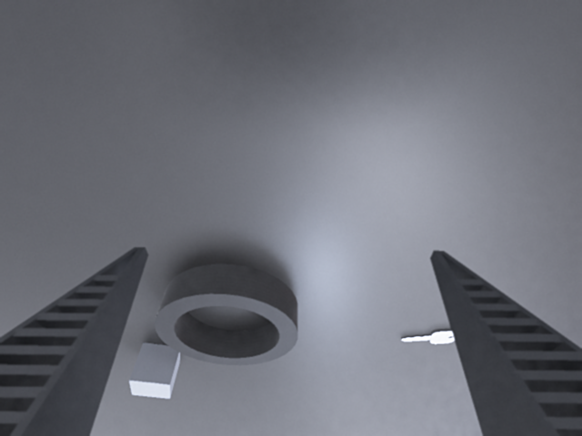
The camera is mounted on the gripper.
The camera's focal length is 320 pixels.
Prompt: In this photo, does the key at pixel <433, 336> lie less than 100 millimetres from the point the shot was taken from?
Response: no

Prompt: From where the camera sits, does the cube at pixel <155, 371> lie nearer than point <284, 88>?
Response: no

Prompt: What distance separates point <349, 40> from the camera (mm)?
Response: 125 millimetres

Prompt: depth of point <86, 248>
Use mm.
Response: 208 millimetres

